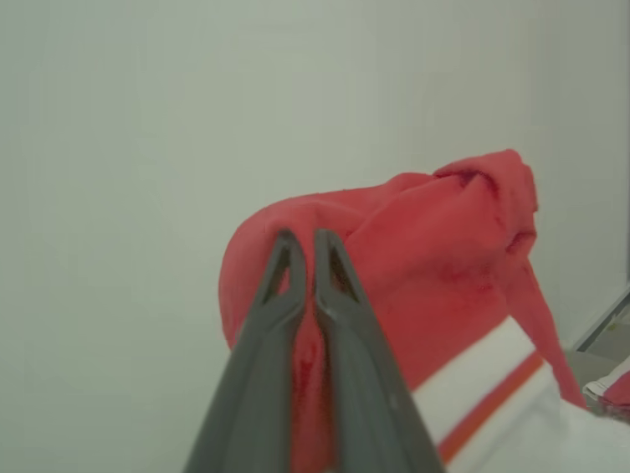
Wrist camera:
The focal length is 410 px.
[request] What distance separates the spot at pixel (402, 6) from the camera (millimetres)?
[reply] Approx. 539 mm
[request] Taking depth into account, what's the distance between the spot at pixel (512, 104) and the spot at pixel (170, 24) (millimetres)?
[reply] Approx. 625 mm
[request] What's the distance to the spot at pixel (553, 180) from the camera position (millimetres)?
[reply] Approx. 865 mm
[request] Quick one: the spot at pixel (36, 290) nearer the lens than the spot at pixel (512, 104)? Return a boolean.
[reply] True
